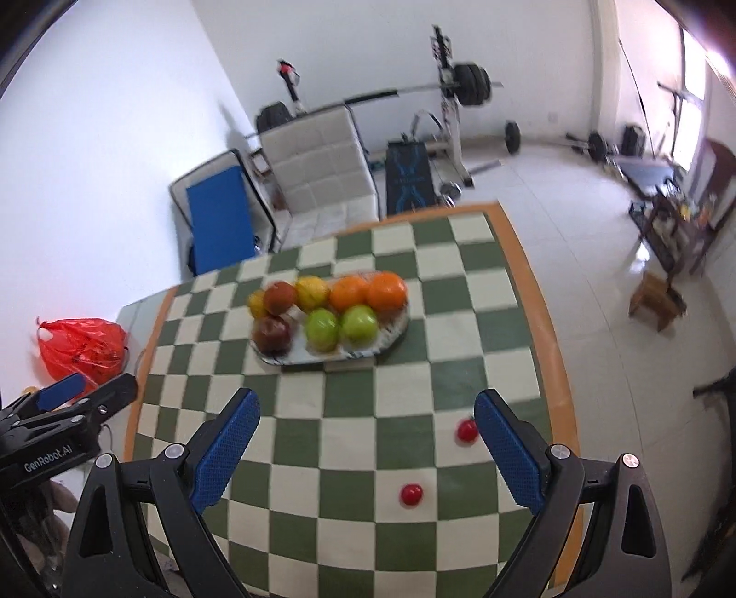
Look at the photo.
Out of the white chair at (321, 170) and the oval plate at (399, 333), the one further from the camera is the white chair.
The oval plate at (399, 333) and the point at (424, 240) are 8.6 inches apart.
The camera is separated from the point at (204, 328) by 22.0 inches.
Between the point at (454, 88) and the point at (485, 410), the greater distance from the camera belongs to the point at (454, 88).
